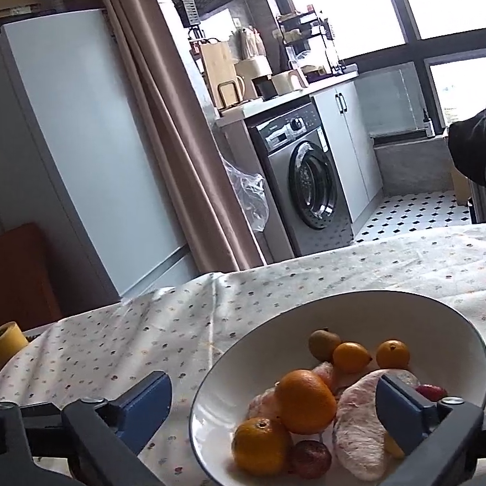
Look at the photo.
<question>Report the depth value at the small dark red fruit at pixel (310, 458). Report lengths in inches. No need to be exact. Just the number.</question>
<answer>9</answer>
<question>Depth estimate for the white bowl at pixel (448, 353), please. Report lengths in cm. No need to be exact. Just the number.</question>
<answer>27</answer>
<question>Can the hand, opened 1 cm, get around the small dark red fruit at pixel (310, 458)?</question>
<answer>no</answer>
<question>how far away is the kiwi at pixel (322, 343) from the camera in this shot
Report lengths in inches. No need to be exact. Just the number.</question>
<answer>13</answer>
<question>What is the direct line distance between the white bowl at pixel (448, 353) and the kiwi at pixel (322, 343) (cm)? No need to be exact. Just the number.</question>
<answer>10</answer>
